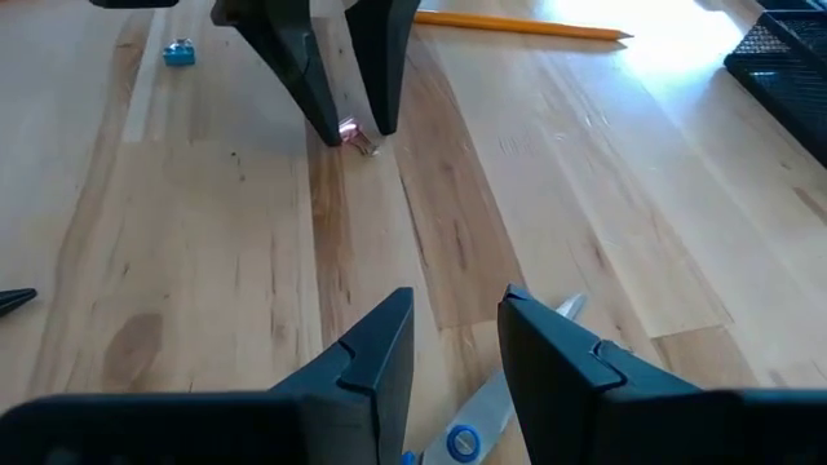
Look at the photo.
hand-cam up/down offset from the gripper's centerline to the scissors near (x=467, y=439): down: 56 millimetres
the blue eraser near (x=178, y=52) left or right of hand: left
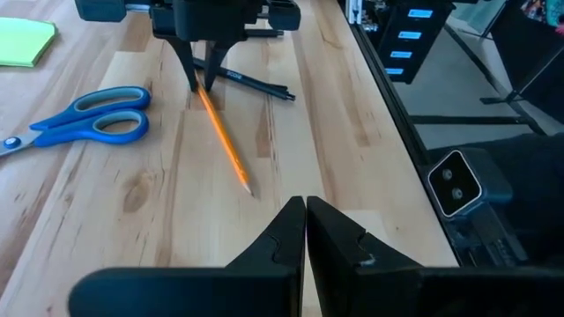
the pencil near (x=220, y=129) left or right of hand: left
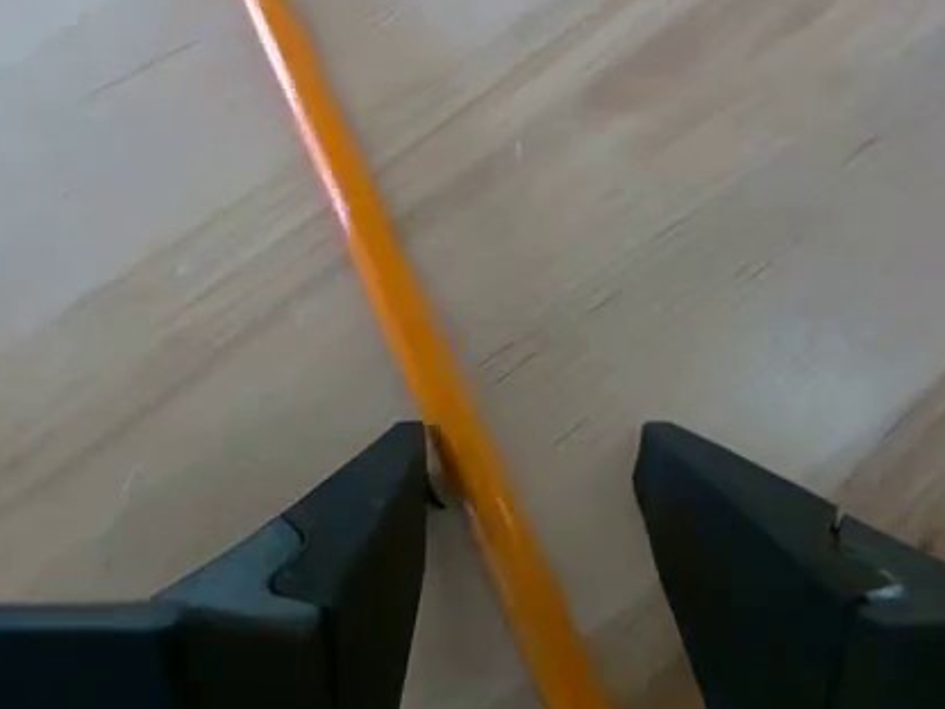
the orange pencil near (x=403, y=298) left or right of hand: left
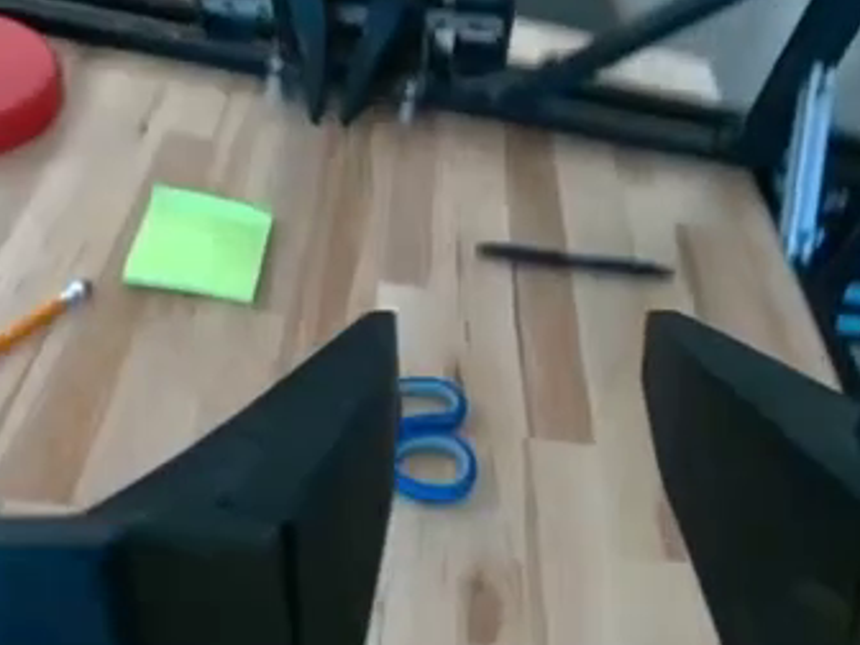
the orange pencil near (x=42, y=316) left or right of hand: left
